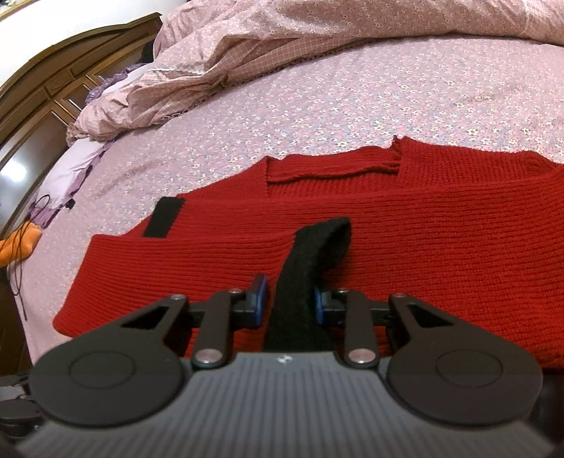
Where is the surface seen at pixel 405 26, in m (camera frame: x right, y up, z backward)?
(0.249, 0.396, -0.399)

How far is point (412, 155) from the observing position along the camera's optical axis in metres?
0.200

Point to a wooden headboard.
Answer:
(53, 88)

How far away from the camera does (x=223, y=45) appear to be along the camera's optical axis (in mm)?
466

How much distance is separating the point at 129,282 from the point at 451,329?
0.231 meters

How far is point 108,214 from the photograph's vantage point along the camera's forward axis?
14.98 inches

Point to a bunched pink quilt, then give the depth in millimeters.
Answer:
(282, 53), 483 millimeters

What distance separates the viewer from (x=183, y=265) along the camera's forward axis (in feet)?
0.637

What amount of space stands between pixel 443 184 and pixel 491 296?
9.6 cm

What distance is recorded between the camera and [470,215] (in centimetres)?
14.0

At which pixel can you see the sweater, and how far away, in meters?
(423,229), 0.150 meters

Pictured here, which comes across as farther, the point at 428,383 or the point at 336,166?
the point at 336,166

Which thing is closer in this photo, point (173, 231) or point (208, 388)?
point (208, 388)

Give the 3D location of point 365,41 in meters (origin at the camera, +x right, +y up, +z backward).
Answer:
(0.178, 0.391, -0.472)

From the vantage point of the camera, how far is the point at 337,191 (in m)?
0.215

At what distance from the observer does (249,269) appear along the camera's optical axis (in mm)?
174

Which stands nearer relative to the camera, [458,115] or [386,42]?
[458,115]

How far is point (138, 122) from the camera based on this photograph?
0.620 m

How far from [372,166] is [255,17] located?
467 millimetres

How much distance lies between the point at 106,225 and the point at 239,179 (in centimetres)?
26.3
